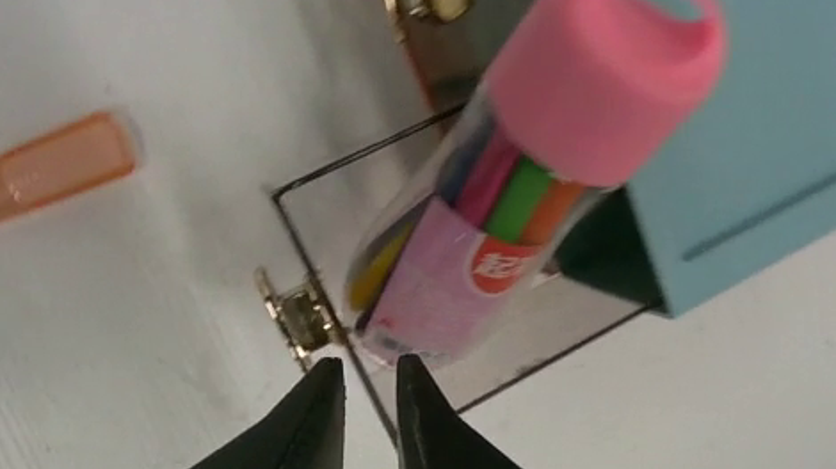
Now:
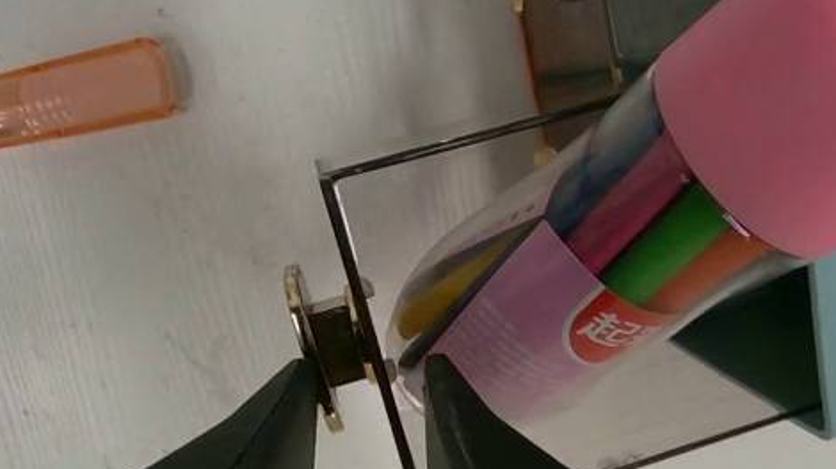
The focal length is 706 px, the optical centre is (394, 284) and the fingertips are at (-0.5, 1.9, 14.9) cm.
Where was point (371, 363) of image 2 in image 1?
[333, 331]
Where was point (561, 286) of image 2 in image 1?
[457, 242]
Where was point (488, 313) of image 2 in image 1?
[411, 273]
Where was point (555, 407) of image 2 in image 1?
[478, 337]
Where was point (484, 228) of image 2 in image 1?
[398, 210]
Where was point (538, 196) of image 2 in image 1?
[430, 179]
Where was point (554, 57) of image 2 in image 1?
[439, 70]
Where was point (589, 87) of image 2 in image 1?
[468, 89]
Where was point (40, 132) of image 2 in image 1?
[24, 205]
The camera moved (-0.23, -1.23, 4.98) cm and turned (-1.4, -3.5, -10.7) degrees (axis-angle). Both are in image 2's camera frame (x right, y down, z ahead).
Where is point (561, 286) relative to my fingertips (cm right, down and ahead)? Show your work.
Same point in image 1: (457, 242)
Lens distortion: small
Corrected for the turn = (457, 242) rotated by (1.4, 3.5, 10.7) degrees = (509, 241)
Disparity in x = 509 − 561 = -52 px
Pixels from centre = 509 − 394 = 115 px
Depth = (focal length × move right − pixels from centre × move ahead) ÷ disparity = (706 × (-0.23) − 115 × 4.98) ÷ (-52) = (-162.38 − 572.7) ÷ (-52) = -735.08 ÷ (-52) = 14.1 cm
Right of the camera = (x − centre x) × depth ÷ focal length = (561 − 394) × 14.1 ÷ 706 = 3.3 cm
Down from the camera = (y − centre y) × depth ÷ focal length = (286 − 284) × 14.1 ÷ 706 = 0.0 cm
From the fingertips = (right, down, depth) − fingertips = (3.3, 0.0, 14.1) − (-0.5, 1.9, 14.9) = (3.8, -1.9, -0.8) cm
Between the fingers? maybe
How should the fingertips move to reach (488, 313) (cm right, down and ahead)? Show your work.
Same point in image 1: (411, 273)
Lens distortion: small
Corrected for the turn = (411, 273) rotated by (1.4, 3.5, 10.7) degrees = (457, 263)
Disparity in y = 263 − 313 = -50 px
Pixels from centre = 263 − 284 = -21 px
Depth = (focal length × move down − pixels from centre × move ahead) ÷ disparity = (706 × (-1.23) − (-21) × 4.98) ÷ (-50) = (-868.38 − (-104.58)) ÷ (-50) = -763.8 ÷ (-50) = 15.3 cm
Right of the camera = (x − centre x) × depth ÷ focal length = (488 − 394) × 15.3 ÷ 706 = 2.0 cm
Down from the camera = (y − centre y) × depth ÷ focal length = (313 − 284) × 15.3 ÷ 706 = 0.6 cm
From the fingertips = (right, down, depth) − fingertips = (2.0, 0.6, 15.3) − (-0.5, 1.9, 14.9) = (2.5, -1.3, 0.4) cm
Between the fingers? maybe
